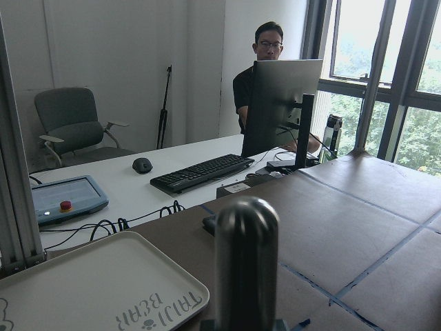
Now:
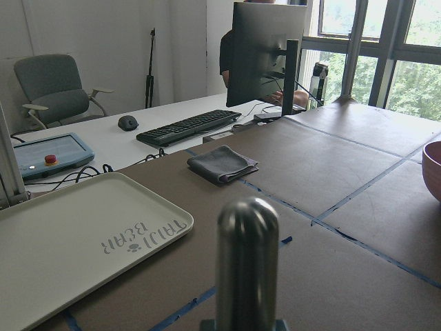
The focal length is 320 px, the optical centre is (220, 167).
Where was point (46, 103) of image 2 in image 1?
[62, 135]
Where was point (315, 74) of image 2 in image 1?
[329, 125]
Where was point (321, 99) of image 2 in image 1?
[334, 150]
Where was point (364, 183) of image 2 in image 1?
[382, 255]
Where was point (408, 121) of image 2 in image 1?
[423, 180]
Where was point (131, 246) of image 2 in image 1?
[146, 322]
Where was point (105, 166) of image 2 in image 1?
[120, 220]
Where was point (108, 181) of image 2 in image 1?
[123, 241]
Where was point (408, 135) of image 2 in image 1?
[424, 197]
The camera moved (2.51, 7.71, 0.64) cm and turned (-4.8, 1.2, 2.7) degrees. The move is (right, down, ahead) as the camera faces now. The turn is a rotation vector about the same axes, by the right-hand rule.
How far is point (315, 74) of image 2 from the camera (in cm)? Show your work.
In image 1: (329, 125)
Lens distortion: small
With the camera's turn undone = (329, 125) rotated by (4.8, -1.2, -2.7) degrees = (320, 93)
Shift in y = 93 - 74 = 19 px
Pixels from centre = 93 - 167 = -74 px
Depth = (focal length × move down - pixels from centre × move ahead) / shift = (320 × 7.71 - (-74) × 0.64) / 19 = (2467.2 - (-47.36)) / 19 = 2514.56 / 19 = 132.3 cm
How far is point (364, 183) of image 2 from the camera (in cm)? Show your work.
In image 1: (382, 255)
Lens distortion: small
With the camera's turn undone = (382, 255) rotated by (4.8, -1.2, -2.7) degrees = (374, 219)
Shift in y = 219 - 183 = 36 px
Pixels from centre = 219 - 167 = 52 px
Depth = (focal length × move down - pixels from centre × move ahead) / shift = (320 × 7.71 - 52 × 0.64) / 36 = (2467.2 - 33.28) / 36 = 2433.92 / 36 = 67.6 cm
